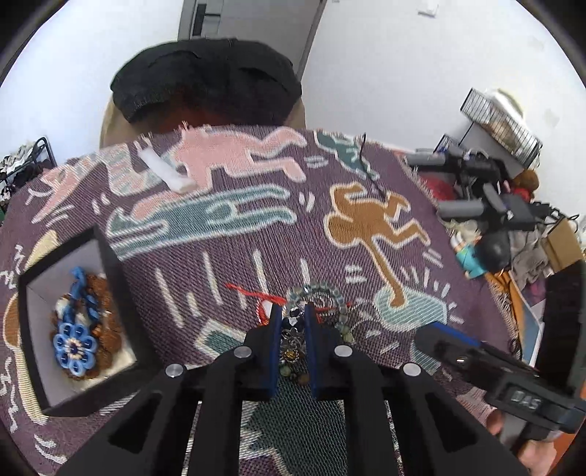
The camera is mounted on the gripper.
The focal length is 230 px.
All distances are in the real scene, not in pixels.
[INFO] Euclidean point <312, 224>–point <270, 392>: 0.210 meters
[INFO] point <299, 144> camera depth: 0.347 meters
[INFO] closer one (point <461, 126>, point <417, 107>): point <461, 126>
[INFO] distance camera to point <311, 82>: 1.231 meters
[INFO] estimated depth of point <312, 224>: 0.257 meters
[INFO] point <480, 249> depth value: 0.249 meters
